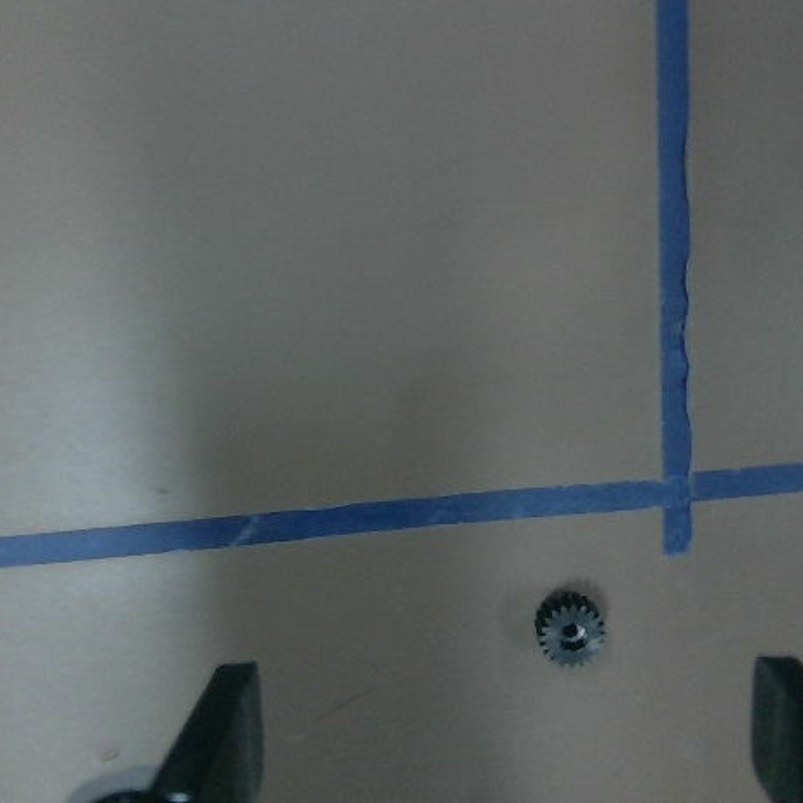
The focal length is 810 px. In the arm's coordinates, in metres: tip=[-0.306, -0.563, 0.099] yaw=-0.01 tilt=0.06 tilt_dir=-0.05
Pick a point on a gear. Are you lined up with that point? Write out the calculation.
Gear: at (566, 620)
Going straight down, the gripper lands at: (461, 530)
Gap right in the image ≈ 0.033 m
Gap up in the image ≈ -0.031 m
Image right, in the arm's axes = (cos(yaw), sin(yaw)) = (cos(-0.01), sin(-0.01)) = (1.000, -0.010)
Image up, in the arm's axes = (-sin(yaw), cos(yaw)) = (0.010, 1.000)
Move = gap right × image right + gap up × image up = 0.033 × (1.000, -0.010) + (-0.031) × (0.010, 1.000) = (0.033, -0.031) m
New position = tip + move = (-0.306, -0.563) + (0.033, -0.031) = (-0.273, -0.594) m
Length of the move = √(0.033² + (-0.031)²) = 0.045 m
Lined up (within 0.02 m)? 0.045 ≥ 0.02, so no
